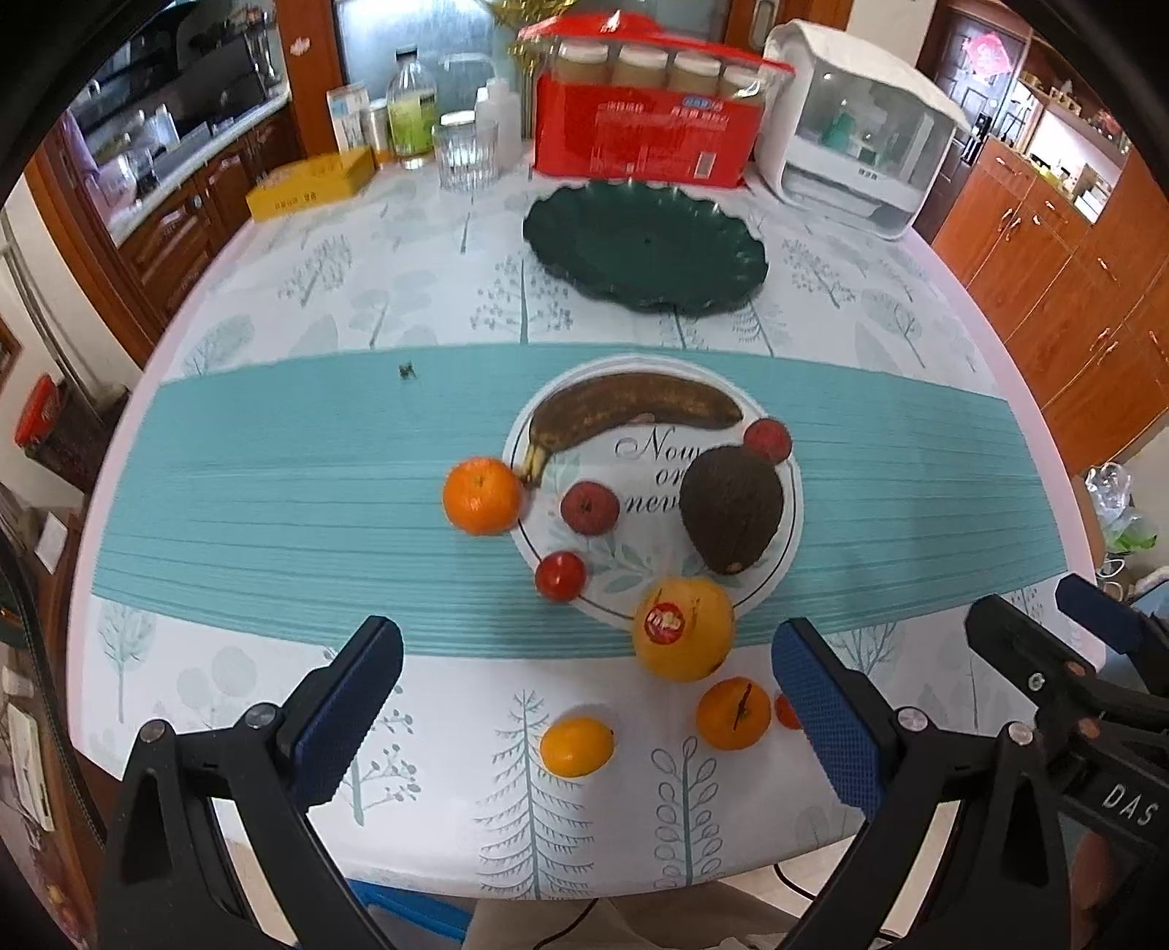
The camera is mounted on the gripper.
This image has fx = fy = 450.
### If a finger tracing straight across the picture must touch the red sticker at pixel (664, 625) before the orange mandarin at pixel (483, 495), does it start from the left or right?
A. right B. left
A

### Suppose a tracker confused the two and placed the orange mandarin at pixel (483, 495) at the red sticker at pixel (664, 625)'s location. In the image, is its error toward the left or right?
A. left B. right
B

